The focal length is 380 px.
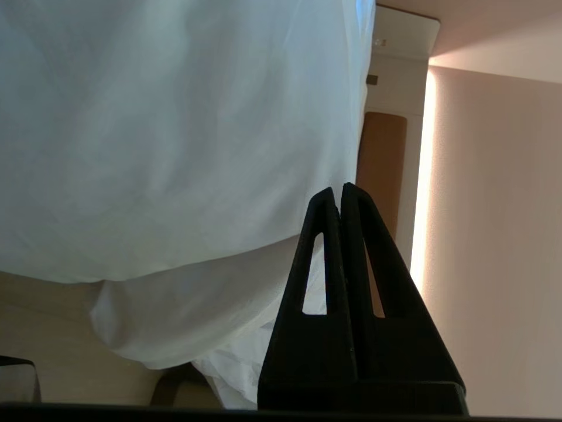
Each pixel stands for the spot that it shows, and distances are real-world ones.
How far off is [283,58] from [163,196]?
88 millimetres

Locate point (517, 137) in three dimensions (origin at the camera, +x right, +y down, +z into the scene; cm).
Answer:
(92.8, -28.9, 143.8)

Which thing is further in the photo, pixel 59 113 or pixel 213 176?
pixel 213 176

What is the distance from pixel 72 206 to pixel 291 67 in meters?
0.12

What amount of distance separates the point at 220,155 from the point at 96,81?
0.06m

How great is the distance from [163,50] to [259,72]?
1.61 inches

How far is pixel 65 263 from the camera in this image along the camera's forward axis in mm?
220

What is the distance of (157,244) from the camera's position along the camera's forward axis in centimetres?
21.2

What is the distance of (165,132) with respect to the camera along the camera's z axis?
17.4 centimetres

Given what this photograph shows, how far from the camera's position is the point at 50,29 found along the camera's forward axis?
13.8cm

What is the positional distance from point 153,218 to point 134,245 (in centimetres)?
2.1

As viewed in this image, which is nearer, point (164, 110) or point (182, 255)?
point (164, 110)

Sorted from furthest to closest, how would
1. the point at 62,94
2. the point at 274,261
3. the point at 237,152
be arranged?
1. the point at 274,261
2. the point at 237,152
3. the point at 62,94

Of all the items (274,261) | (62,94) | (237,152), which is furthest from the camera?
(274,261)

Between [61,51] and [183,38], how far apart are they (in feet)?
0.14

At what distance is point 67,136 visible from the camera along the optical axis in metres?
0.16

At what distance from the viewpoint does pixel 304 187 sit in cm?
21.5

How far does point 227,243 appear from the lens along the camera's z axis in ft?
0.75

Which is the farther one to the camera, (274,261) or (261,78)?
(274,261)

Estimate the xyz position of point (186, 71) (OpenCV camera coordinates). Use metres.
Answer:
(-0.039, -0.058, 0.161)

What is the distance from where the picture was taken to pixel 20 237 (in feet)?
0.65

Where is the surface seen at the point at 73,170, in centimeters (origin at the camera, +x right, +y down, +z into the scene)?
(-9.1, -1.8, 17.3)

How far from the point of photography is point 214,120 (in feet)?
0.58
